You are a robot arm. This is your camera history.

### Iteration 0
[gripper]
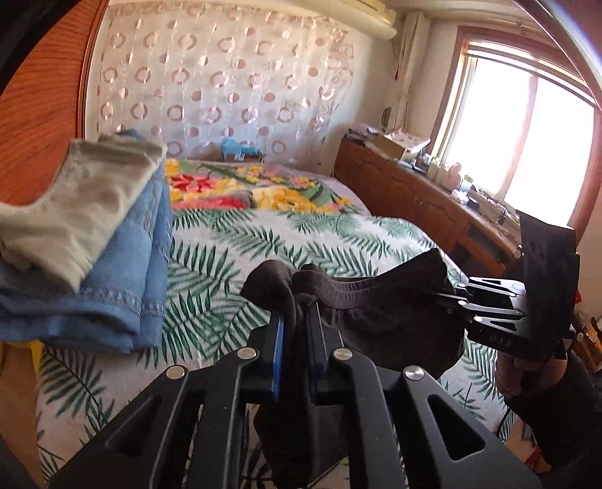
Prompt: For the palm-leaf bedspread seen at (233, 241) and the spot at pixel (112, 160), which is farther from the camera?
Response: The palm-leaf bedspread seen at (233, 241).

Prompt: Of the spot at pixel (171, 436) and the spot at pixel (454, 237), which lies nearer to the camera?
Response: The spot at pixel (171, 436).


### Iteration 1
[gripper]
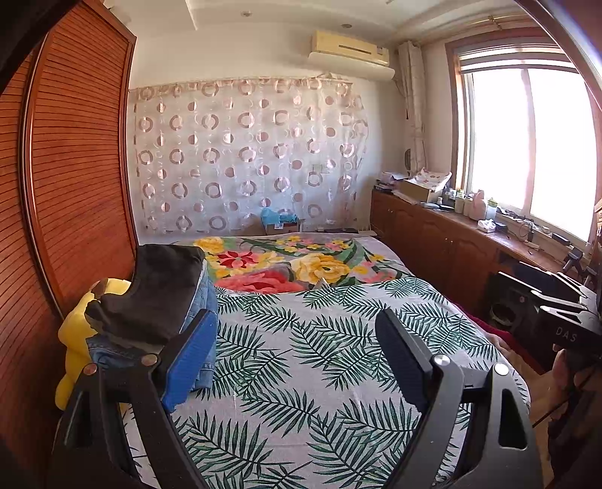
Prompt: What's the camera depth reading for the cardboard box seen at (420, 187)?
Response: 1.69 metres.

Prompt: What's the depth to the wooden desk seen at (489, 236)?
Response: 1.05 metres.

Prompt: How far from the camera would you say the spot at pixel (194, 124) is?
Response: 1.66 metres.

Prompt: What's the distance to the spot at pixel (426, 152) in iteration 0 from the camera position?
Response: 1.66 metres.

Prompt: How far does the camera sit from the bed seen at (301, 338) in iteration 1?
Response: 0.39 metres.

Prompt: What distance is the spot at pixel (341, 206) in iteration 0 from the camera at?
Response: 1.20 metres.

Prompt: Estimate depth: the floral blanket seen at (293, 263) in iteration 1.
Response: 1.22 metres.

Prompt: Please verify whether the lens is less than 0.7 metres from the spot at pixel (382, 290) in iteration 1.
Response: Yep.

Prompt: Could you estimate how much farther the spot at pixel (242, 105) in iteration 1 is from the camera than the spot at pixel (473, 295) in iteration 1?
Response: 0.50 metres.

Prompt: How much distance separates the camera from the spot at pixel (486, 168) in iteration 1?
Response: 1.34 metres.

